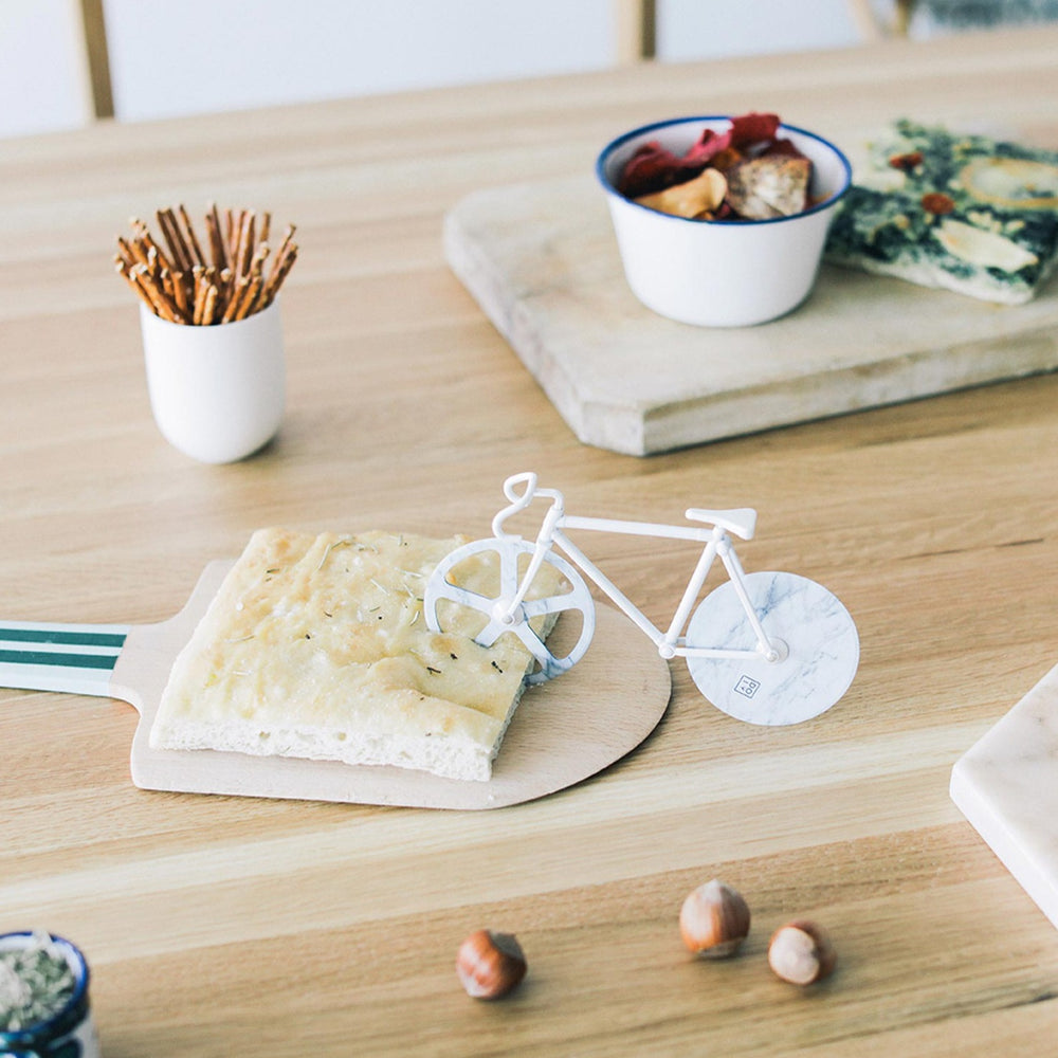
Tell me how wide the hazelnut seen at (714,920) is. Answer in millimeters.
Around 24 millimetres across.
Give an estimate of the overall length of the bicycle pizza cutter. Answer in millimeters.
My estimate is 166 millimetres.
